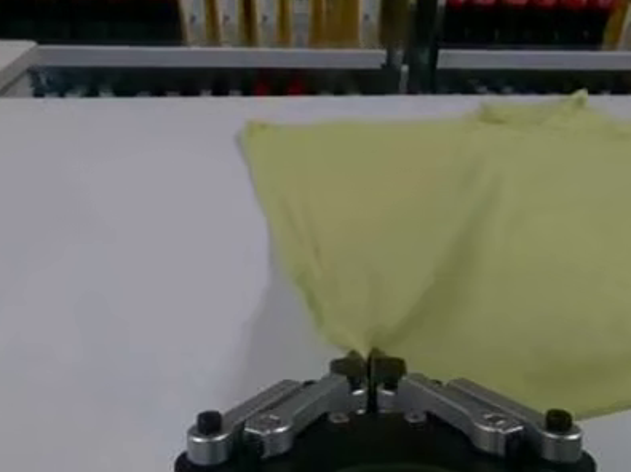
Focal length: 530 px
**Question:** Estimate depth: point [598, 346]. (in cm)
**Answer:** Its depth is about 31.5 cm.

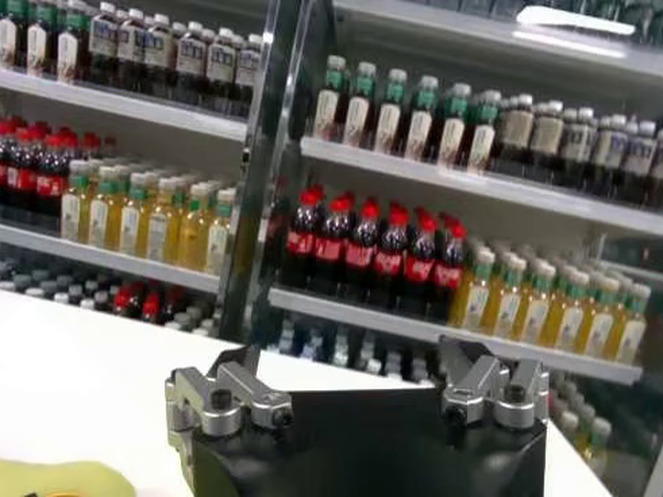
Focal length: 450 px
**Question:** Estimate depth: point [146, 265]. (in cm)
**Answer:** Its depth is about 104.5 cm.

